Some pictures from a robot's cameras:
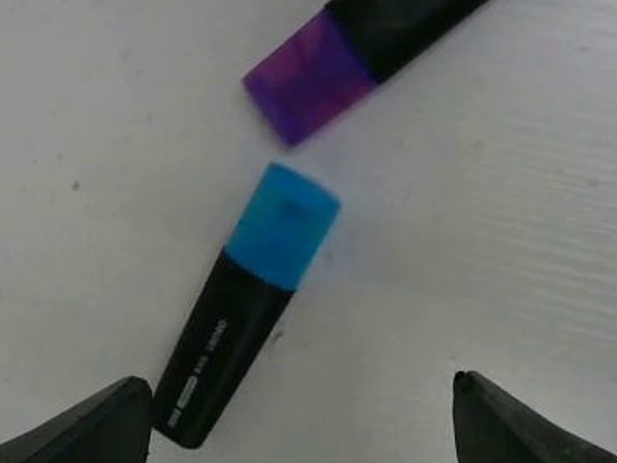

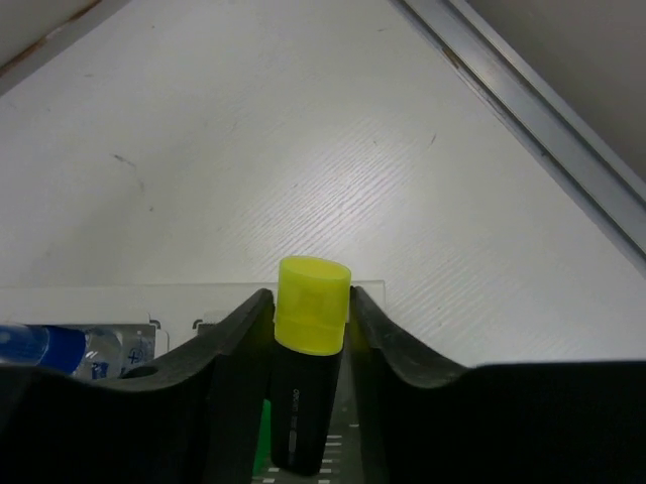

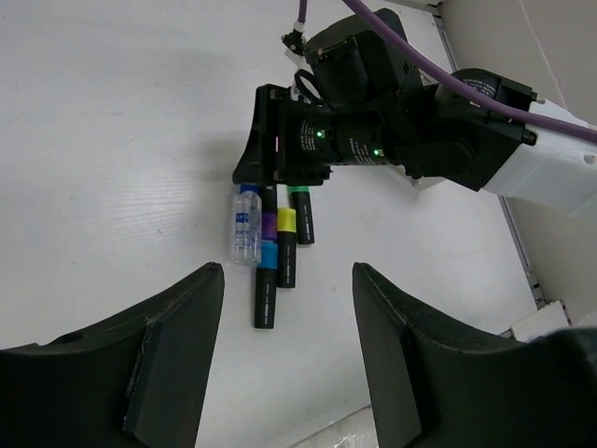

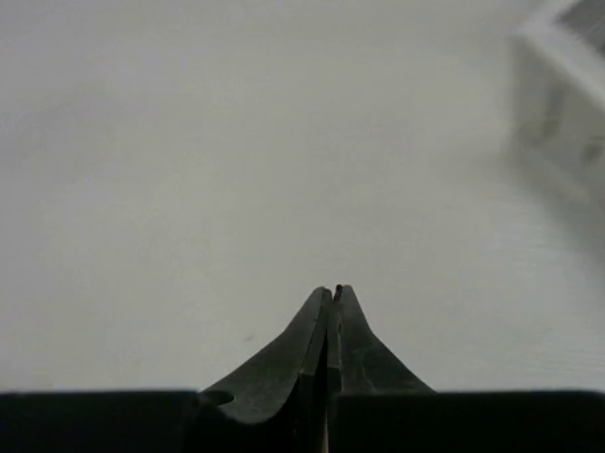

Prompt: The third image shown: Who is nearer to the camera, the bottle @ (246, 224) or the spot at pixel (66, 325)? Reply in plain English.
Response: It's the spot at pixel (66, 325).

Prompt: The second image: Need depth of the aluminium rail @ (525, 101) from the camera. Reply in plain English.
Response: Somewhere near 32.5 cm.

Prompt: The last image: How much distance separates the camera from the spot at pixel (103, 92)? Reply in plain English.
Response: Estimated at 53.0 cm.

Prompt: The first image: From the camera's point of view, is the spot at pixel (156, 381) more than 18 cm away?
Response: Yes.

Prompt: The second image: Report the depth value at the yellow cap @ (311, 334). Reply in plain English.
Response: Approximately 13.9 cm.

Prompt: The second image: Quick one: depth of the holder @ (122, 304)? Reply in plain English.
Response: Maybe 18.1 cm.

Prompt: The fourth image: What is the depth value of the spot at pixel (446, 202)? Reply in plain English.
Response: 37.8 cm or so.

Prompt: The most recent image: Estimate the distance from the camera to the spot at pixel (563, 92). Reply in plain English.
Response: Estimated at 25.7 cm.

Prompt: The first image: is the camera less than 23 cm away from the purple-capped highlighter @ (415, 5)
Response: Yes.

